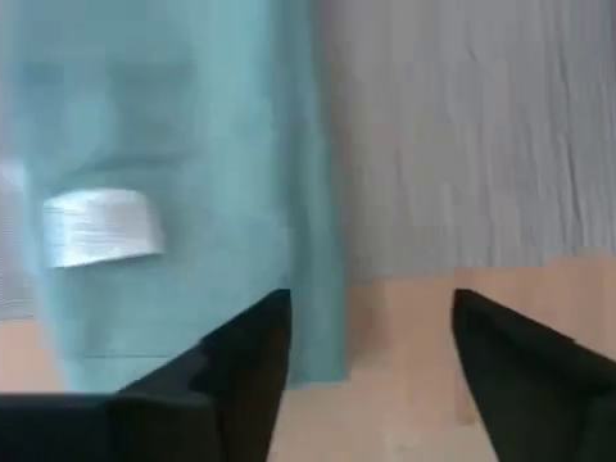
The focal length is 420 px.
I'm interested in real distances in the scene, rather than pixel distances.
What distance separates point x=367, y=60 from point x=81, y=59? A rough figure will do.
Approx. 11 centimeters.
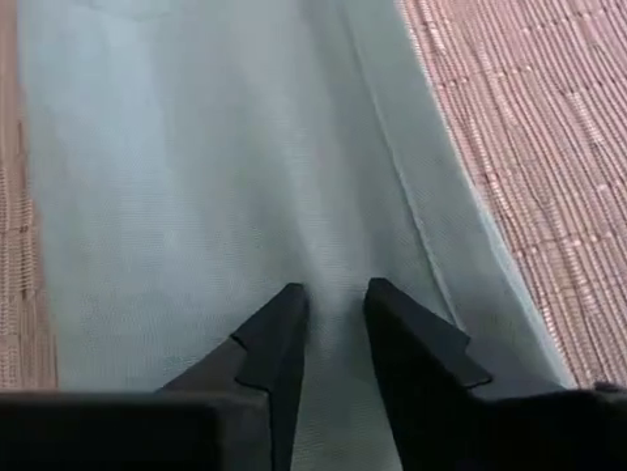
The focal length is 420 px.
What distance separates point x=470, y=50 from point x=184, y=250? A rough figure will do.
Approx. 11 centimeters.
